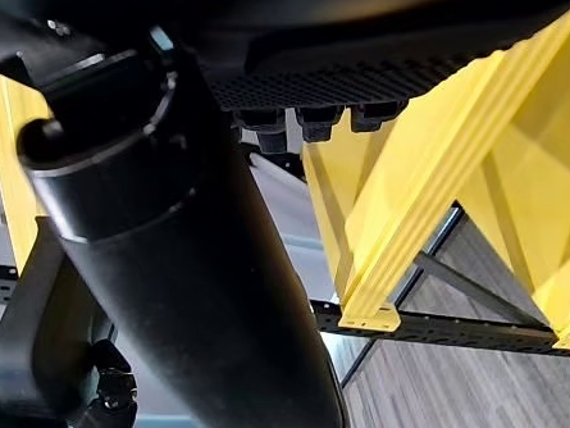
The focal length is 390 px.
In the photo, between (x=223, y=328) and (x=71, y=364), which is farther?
(x=71, y=364)

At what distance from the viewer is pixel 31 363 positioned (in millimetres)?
282

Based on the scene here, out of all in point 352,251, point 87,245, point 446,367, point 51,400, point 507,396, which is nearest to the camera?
point 87,245

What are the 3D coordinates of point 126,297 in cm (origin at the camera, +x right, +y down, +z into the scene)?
(-2.7, 1.4, 6.5)

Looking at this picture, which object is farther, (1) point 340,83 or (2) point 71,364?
(2) point 71,364

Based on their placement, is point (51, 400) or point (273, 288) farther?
point (51, 400)

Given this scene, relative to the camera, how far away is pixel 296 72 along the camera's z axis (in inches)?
2.83

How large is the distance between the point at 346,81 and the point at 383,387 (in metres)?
1.556

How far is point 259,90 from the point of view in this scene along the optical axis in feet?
0.260

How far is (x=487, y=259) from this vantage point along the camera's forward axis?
3.285ft

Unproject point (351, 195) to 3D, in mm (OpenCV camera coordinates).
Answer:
(99, -28, 580)

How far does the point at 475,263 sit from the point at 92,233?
1123 mm

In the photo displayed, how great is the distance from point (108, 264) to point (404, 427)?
1469 mm

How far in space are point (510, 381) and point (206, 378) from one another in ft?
3.579

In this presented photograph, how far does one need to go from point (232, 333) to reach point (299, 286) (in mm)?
18

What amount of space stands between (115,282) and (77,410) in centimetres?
31.8

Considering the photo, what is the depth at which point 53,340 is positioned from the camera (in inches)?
11.84

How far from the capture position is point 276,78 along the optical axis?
7.5 cm

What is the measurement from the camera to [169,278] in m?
0.063

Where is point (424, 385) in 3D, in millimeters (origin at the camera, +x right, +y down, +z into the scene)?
(452, 552, 1217)

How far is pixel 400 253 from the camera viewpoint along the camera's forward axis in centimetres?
46.9

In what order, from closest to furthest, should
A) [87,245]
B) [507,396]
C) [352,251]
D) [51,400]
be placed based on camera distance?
[87,245], [51,400], [352,251], [507,396]

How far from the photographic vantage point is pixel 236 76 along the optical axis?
72 mm
